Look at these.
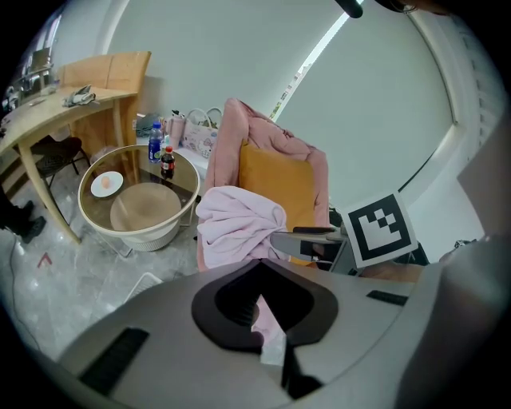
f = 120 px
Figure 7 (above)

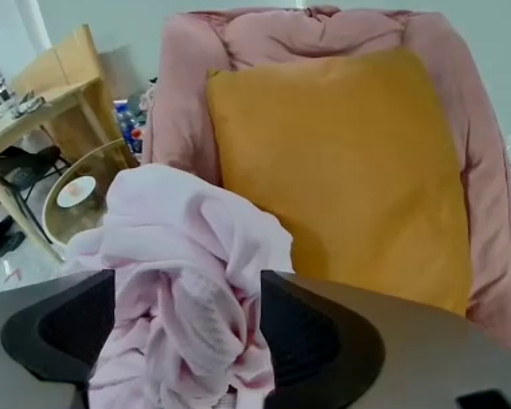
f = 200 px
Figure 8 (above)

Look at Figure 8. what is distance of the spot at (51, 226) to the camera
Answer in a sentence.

It's roughly 43.1 cm from the lens.

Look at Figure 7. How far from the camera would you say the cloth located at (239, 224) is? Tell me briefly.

Estimated at 22.0 cm.

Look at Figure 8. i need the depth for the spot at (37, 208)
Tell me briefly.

Roughly 93.8 cm.

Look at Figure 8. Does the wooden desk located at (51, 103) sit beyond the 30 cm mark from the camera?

Yes.

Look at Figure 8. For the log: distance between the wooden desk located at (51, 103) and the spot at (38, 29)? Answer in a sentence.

My estimate is 113.1 cm.

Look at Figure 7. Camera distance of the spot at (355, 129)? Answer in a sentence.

It's about 67.5 cm away.

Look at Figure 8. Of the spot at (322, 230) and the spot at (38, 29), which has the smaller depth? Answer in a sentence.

I'd say the spot at (322, 230).

